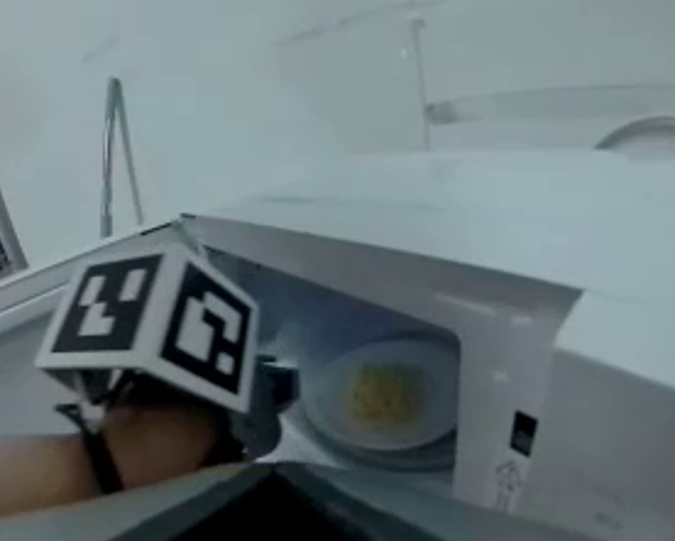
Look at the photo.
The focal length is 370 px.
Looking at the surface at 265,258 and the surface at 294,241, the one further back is the surface at 265,258.
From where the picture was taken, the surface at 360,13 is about 20.4in away.
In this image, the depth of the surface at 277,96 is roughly 23.8in.
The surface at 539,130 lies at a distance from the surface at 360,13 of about 13.3in.
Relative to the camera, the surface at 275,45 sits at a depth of 22.4in.
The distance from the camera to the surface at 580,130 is 13.3in.
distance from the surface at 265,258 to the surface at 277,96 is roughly 18.0in
